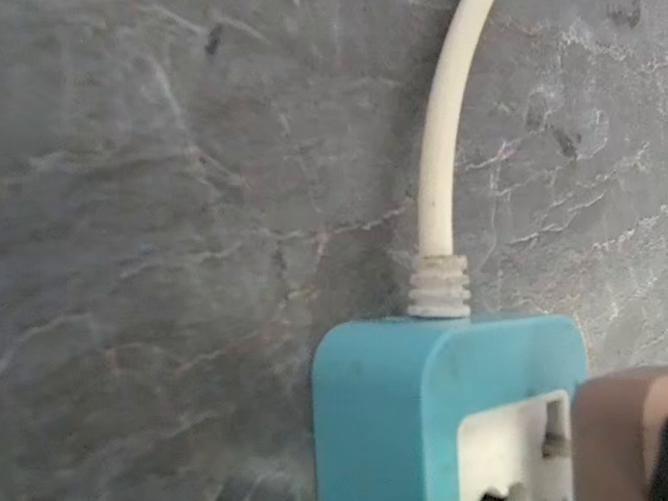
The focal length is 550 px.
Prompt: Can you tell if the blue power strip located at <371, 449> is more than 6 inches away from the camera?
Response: No.

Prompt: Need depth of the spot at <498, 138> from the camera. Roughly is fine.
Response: The depth is 6 inches.

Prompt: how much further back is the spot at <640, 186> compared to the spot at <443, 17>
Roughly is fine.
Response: Approximately 2 inches.

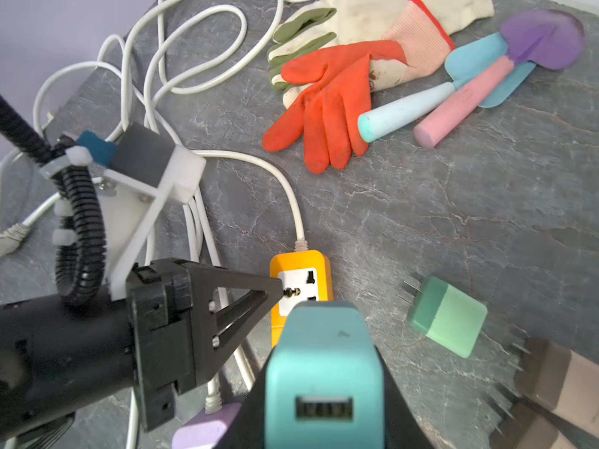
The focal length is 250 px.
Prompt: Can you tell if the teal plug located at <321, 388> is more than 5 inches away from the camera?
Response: No.

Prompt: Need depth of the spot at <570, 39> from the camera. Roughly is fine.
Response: The depth is 8 inches.

